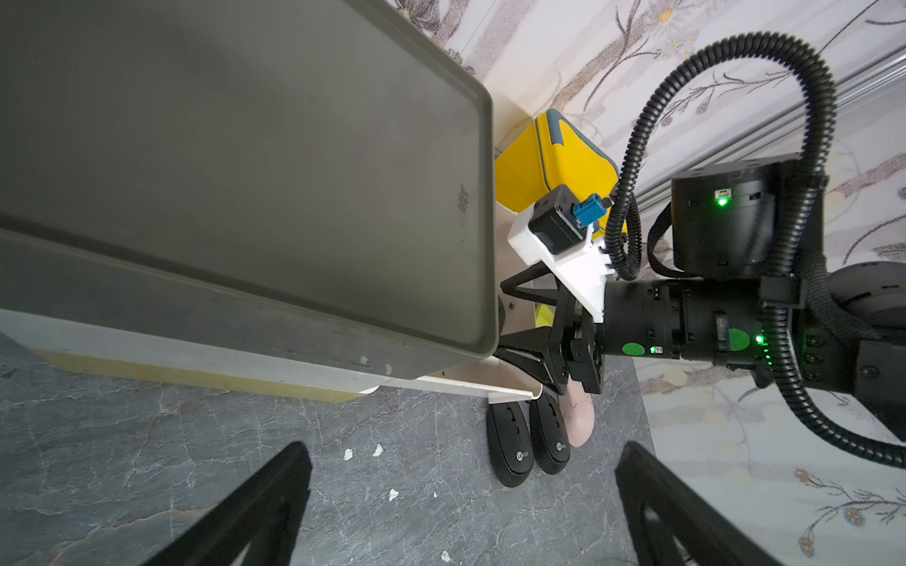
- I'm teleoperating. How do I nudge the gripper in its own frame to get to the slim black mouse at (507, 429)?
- Right 6.0 cm, down 24.8 cm, forward 21.2 cm.
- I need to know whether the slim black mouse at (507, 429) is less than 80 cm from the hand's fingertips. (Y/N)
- Y.
